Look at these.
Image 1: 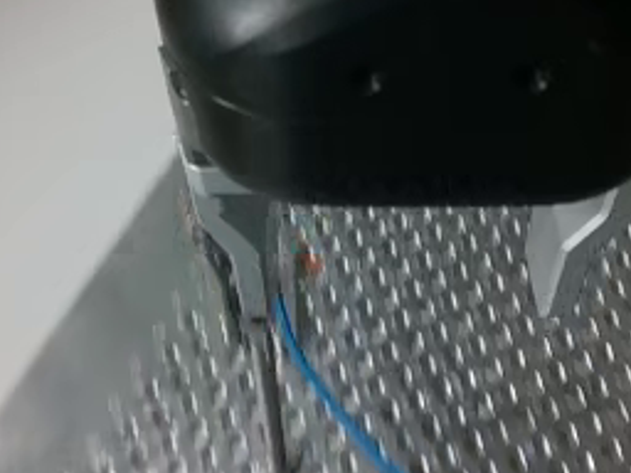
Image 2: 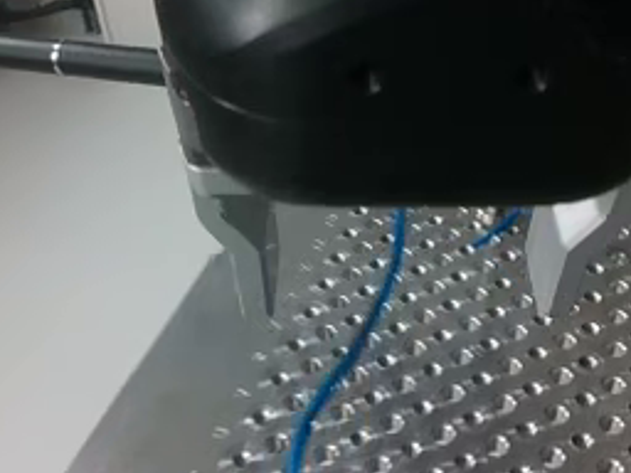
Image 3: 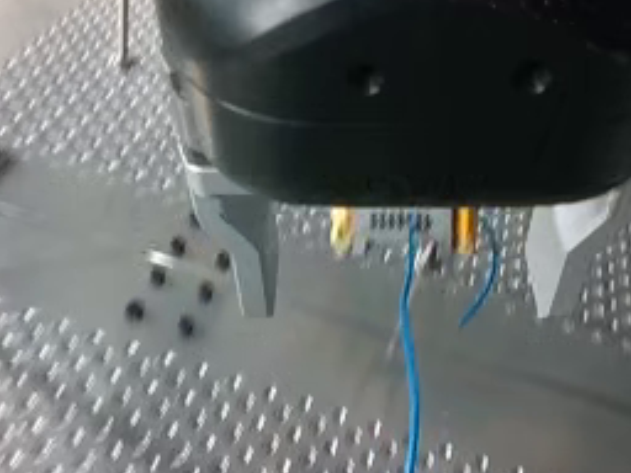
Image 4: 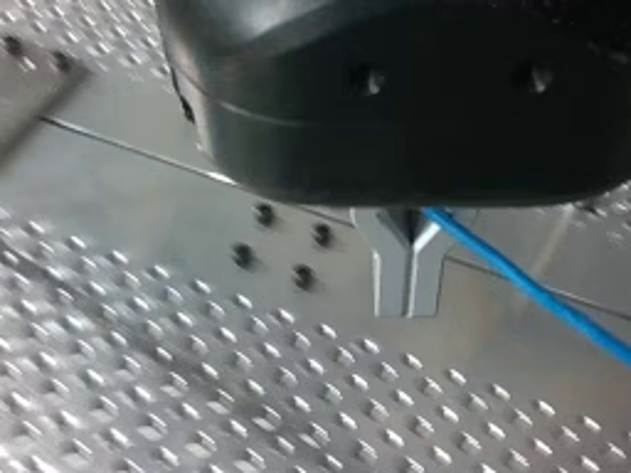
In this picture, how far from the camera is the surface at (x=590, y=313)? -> Approximately 365 mm
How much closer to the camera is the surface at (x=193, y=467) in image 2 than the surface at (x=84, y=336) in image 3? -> 137 mm
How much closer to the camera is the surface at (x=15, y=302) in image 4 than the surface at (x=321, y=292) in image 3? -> 150 mm
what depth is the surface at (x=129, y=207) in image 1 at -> Approximately 433 mm
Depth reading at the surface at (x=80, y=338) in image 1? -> Approximately 381 mm
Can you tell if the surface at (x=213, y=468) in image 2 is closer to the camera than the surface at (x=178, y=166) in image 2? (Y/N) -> Y
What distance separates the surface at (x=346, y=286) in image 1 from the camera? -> Approximately 391 mm
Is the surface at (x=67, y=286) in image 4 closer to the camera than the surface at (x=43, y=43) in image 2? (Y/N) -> Y
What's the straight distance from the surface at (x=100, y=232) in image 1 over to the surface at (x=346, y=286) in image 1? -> Approximately 143 mm
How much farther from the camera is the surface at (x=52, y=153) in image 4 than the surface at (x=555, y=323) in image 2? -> 65 mm
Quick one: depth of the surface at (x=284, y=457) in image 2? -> Approximately 276 mm
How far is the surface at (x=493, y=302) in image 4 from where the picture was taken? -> Approximately 362 mm
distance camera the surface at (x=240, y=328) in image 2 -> Approximately 335 mm
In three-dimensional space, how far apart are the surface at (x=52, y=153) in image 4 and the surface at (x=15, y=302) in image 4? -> Approximately 94 mm
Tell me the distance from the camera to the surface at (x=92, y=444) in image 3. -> Approximately 366 mm
